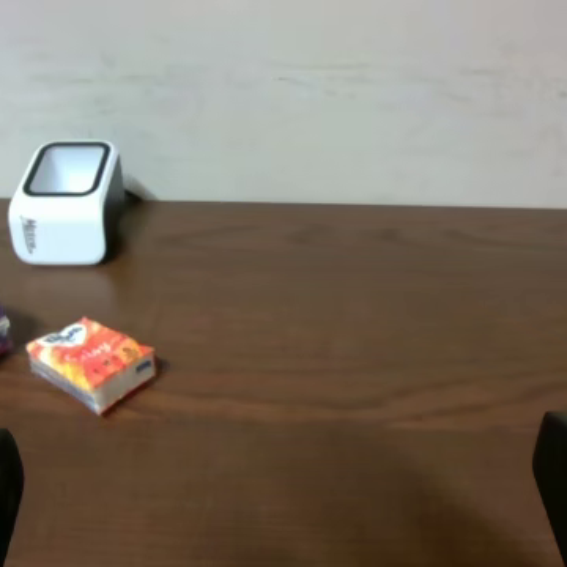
Looking down the gripper's axis, how far ahead of the tips is the white scanner? Reply in plain English.
14.3 in ahead.

Identify whether the white scanner is left or right of the gripper in the image. Reply in plain English.
I'd say left.

